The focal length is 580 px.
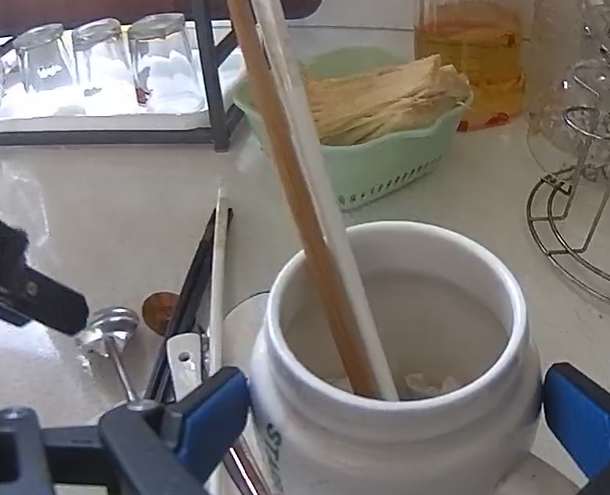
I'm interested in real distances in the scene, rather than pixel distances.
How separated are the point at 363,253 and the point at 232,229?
0.808ft

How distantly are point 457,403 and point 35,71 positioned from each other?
566 millimetres

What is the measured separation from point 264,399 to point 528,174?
1.114 feet

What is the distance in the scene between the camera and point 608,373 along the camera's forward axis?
0.266 metres

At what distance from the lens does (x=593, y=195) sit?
37.5 cm

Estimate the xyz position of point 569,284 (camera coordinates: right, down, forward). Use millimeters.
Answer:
(154, 22, 317)

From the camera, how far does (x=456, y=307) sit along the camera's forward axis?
0.481 feet

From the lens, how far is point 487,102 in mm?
451

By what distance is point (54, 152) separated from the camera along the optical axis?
49.4 centimetres

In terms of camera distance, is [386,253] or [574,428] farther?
[386,253]

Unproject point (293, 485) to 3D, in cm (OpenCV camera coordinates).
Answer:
(-0.4, 5.5, 12.8)

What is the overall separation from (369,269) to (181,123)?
14.07 inches

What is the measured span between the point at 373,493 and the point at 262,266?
9.79 inches

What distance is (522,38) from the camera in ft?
1.427

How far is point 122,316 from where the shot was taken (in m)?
0.328

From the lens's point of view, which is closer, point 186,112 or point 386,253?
point 386,253

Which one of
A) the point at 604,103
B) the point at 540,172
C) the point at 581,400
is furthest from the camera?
the point at 540,172

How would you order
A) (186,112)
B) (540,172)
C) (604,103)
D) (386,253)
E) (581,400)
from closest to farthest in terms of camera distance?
(581,400), (386,253), (604,103), (540,172), (186,112)

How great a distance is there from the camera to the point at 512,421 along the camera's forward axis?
11.2 centimetres

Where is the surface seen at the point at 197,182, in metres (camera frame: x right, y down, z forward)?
(-0.081, -0.048, 0.432)

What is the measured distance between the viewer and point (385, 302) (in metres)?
0.156

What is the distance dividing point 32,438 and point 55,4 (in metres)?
0.546

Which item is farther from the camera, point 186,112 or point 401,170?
point 186,112
